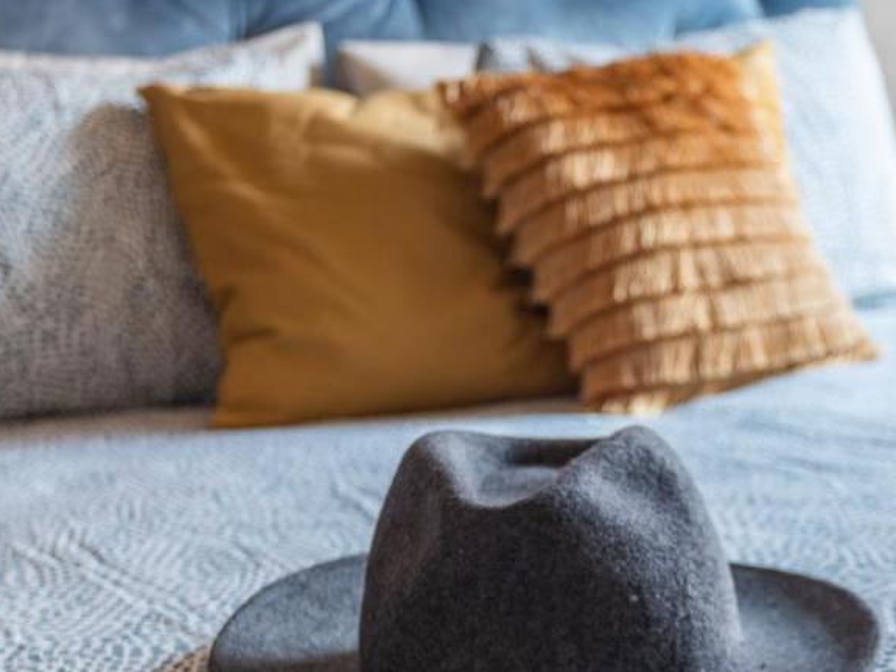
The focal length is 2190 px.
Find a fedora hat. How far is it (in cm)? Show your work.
Position in the image: (531, 619)
Edge pixels: (215, 644), (853, 596)
Span in the image = √((853 − 215)² + (644 − 596)²) = 640 px
Real span ≈ 28.3 cm
Depth = focal length × real span / span in the image = 2190 × 28.3 / 640 = 96.8 cm
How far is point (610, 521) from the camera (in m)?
0.960
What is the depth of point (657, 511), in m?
0.987
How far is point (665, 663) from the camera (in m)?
0.967
